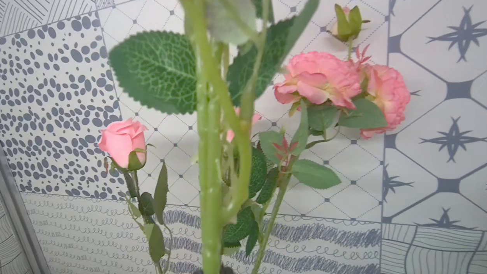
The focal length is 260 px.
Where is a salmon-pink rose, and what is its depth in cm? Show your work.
Pixel: (322, 78)
Endpoints: (285, 76), (359, 82)
Size in the image = √((359 - 285)² + (82 - 76)²) = 74 px
True size ≈ 6.5 cm
Depth = focal length × true size / size in the image = 260 × 6.5 / 74 = 22.8 cm
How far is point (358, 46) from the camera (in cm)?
31.9
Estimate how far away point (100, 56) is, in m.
0.460
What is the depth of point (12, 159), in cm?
64.2
